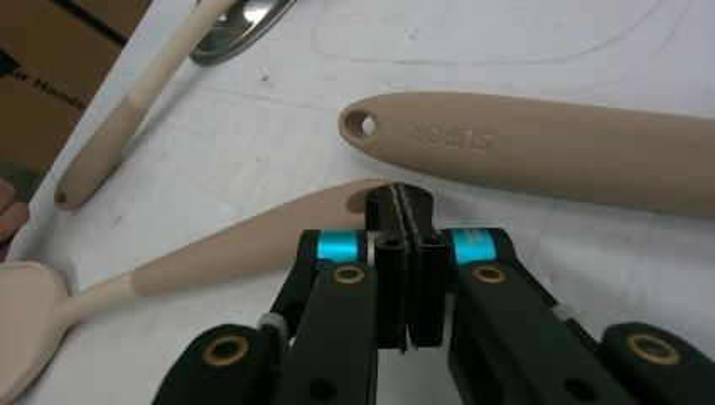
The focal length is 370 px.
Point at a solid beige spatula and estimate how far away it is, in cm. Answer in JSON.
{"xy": [624, 157], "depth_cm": 7.1}
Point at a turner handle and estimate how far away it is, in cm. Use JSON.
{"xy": [90, 167], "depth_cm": 26.0}
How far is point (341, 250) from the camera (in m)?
0.081
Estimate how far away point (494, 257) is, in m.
0.076
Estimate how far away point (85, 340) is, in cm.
20.1
